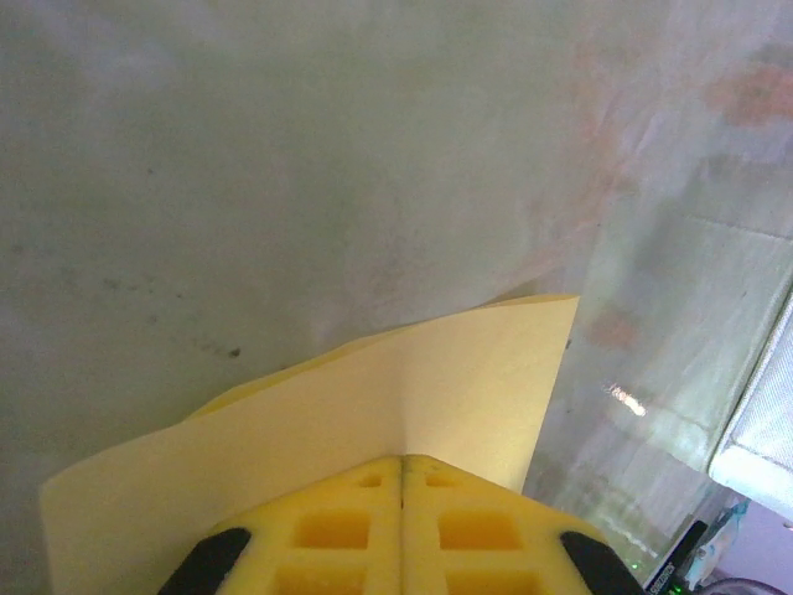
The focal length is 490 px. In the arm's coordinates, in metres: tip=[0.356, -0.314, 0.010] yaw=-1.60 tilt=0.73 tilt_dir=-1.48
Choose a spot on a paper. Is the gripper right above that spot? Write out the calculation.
Paper: pixel (373, 410)
Going straight down, the gripper lands at: (402, 449)
Offset right in the image ≈ -0.009 m
Offset up in the image ≈ 0.016 m
Image right, in the arm's axes = (cos(yaw), sin(yaw)) = (cos(-1.60), sin(-1.60)) = (-0.029, -1.000)
Image up, in the arm's axes = (-sin(yaw), cos(yaw)) = (1.000, -0.029)
Move = offset right · image right + offset up · image up = -0.009 · (-0.029, -1.000) + 0.016 · (1.000, -0.029) = (0.016, 0.009) m
Goal = tip + move = (0.356, -0.314) + (0.016, 0.009) = (0.372, -0.305) m
Length of the move = √(0.016² + 0.009²) = 0.018 m
Lined up (within 0.02 m)? 0.018 < 0.02, so yes
